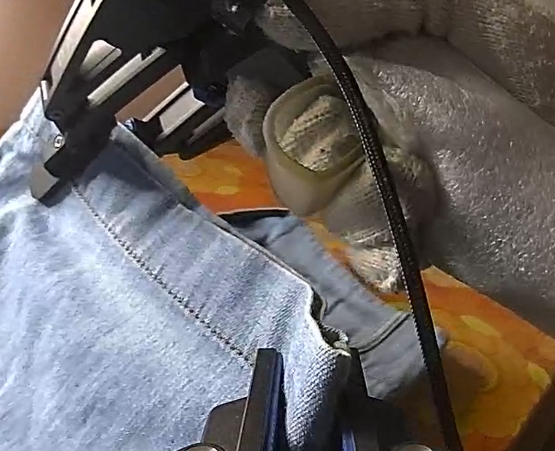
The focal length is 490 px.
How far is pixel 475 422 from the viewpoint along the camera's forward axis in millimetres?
273

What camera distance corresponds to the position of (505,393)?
0.30 m

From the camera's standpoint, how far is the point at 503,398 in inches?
11.77

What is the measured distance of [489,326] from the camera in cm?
38.3

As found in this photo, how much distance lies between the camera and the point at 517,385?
316mm

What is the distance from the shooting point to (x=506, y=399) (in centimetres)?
29.8

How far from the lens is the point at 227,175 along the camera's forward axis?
2.037 feet

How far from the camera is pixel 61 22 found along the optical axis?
0.53m
